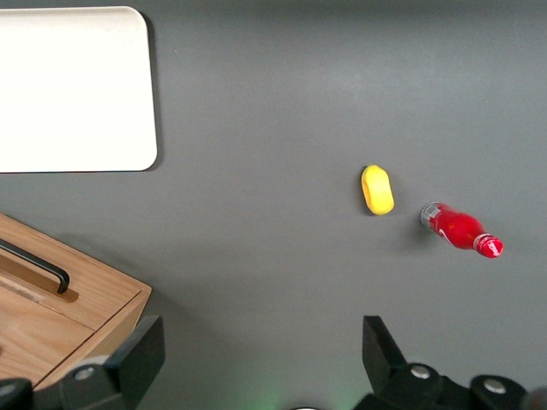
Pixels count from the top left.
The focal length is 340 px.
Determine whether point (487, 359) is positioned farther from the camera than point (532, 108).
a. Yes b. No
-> a. Yes
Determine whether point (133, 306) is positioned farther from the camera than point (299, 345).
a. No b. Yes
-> a. No
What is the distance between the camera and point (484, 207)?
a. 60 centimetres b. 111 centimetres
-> a. 60 centimetres
